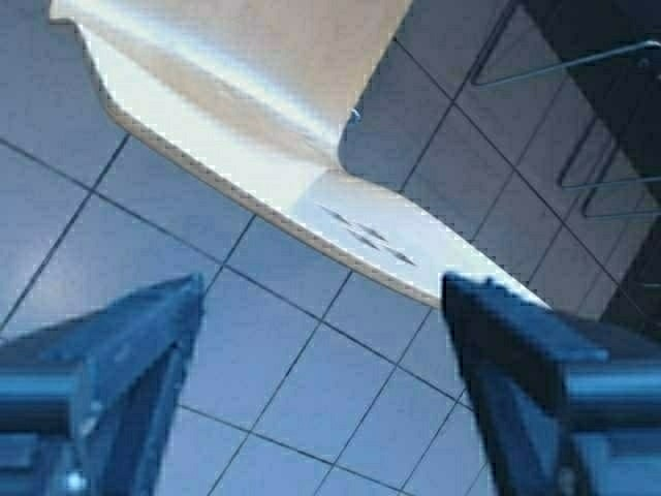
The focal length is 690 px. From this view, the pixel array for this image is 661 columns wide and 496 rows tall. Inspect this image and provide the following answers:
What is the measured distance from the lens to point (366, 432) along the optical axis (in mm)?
1473

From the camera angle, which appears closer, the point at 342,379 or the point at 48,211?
the point at 48,211

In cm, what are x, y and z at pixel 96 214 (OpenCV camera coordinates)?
(-35.2, -7.8, 102.6)

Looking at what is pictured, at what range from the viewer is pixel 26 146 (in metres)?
0.966

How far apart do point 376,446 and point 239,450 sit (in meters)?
0.351

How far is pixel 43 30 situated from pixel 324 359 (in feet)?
2.480

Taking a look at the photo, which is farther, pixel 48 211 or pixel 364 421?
pixel 364 421

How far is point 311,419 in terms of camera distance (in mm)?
1371

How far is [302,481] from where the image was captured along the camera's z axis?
1409 millimetres

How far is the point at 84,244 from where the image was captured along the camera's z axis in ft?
3.365

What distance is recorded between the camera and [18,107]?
946 mm

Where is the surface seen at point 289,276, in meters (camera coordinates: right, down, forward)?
(-0.074, 0.019, 1.241)

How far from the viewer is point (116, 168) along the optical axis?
1.041m

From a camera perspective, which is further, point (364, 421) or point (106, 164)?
point (364, 421)

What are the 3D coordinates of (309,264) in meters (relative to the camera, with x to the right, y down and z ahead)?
(-0.039, -0.004, 1.261)

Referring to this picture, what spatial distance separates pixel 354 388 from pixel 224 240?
0.452 m

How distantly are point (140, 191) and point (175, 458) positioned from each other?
50.5cm

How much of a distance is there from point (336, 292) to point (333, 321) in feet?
0.197

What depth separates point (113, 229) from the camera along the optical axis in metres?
1.046

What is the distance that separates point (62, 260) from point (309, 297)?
45.0 cm

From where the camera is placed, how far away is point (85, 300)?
1060 millimetres
